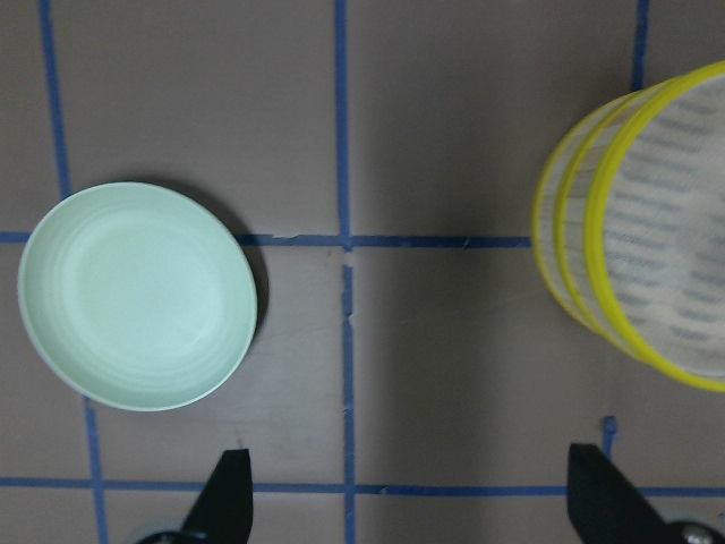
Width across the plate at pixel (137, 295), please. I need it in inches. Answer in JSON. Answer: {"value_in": 7.9}
